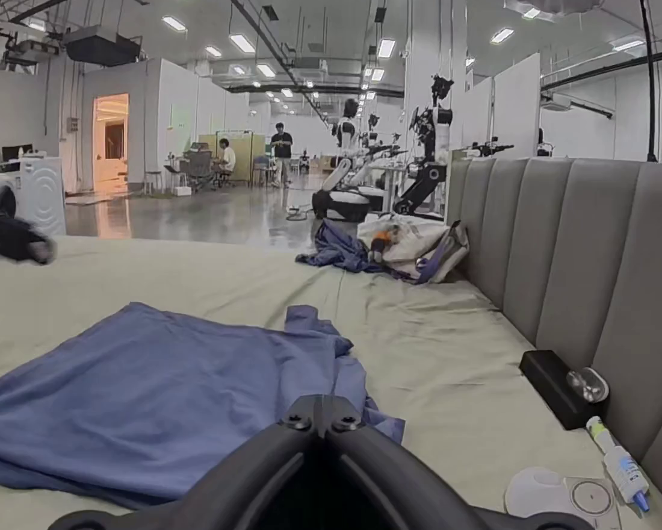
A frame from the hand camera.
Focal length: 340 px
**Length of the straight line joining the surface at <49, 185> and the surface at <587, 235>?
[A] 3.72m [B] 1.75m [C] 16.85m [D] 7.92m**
A

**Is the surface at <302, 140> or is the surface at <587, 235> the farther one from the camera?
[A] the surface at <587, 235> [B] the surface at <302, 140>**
B

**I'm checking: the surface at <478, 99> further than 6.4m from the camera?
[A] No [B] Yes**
A

